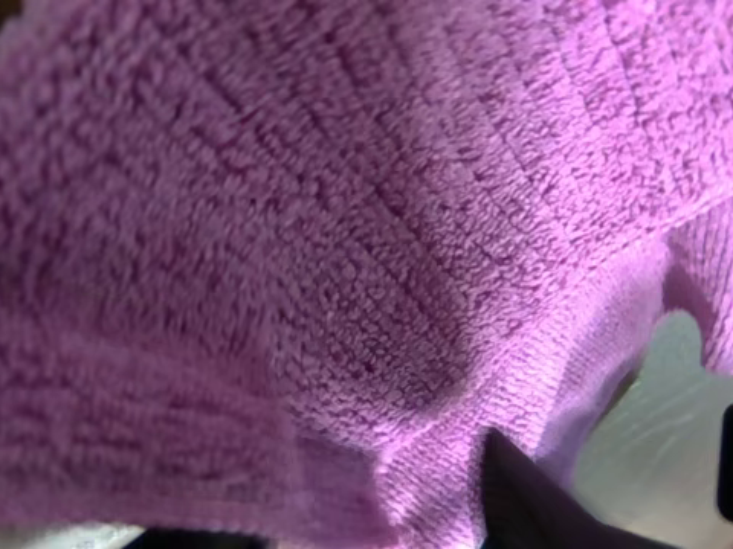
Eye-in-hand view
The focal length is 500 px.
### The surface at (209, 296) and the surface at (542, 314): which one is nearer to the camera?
the surface at (209, 296)

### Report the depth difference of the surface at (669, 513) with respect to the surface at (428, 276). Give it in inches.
~6.9 in

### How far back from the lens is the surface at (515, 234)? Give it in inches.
~3.6 in

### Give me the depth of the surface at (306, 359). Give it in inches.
~3.5 in

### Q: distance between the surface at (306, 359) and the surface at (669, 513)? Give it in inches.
~10.7 in

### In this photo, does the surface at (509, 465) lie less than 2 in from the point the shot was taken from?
no

